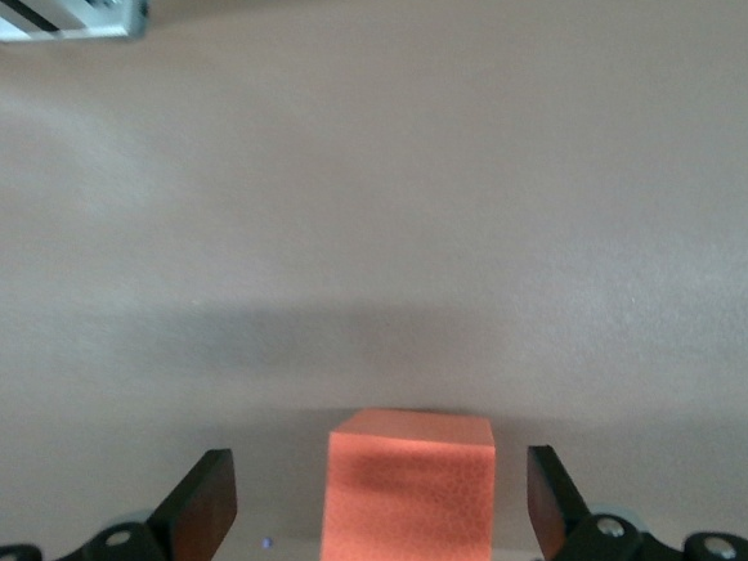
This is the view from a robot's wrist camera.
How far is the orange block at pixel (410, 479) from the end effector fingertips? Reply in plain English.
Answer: Right now, the orange block at pixel (410, 479) is 18 mm from the gripper tips.
